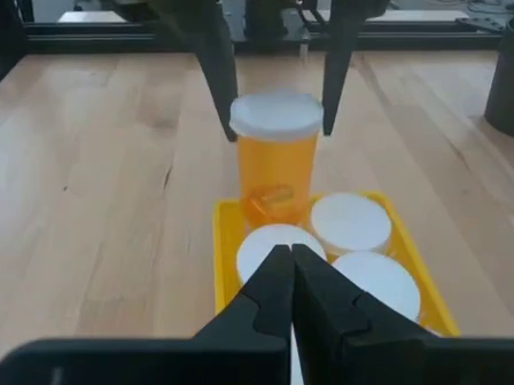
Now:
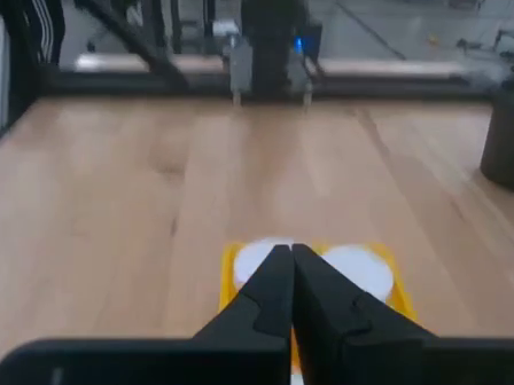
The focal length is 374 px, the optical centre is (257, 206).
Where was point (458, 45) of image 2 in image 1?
[462, 0]
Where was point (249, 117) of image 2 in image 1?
[243, 69]
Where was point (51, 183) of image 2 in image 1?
[38, 141]
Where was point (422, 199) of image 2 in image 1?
[424, 148]
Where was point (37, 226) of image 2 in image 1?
[25, 184]
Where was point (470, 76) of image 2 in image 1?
[476, 21]
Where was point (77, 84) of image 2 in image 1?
[58, 37]
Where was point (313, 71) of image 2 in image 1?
[310, 19]
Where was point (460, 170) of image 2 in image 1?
[464, 118]
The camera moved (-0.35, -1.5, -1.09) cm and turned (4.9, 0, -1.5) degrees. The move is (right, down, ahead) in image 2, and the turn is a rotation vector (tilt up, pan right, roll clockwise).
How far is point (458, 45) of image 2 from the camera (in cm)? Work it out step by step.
In image 1: (462, 0)
Lens distortion: small
Without the rotation = (462, 0) rotated by (-4.9, 0, 1.5) degrees = (458, 45)
Shift in x = 458 - 458 = 0 px, too small to triangulate
Estimated depth ≈ 382.4 cm
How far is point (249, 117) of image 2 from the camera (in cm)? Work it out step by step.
In image 1: (243, 69)
Lens distortion: small
Without the rotation = (243, 69) rotated by (-4.9, 0, 1.5) degrees = (246, 104)
Shift in y = 104 - 117 = -13 px
Pixels from centre = 104 - 206 = -102 px
Depth = (focal length · move down - pixels from centre · move ahead) / shift = (374 · (-1.5) - (-102) · (-1.09)) / (-13) = (-561 - 111.18) / (-13) = -672.18 / (-13) = 51.7 cm
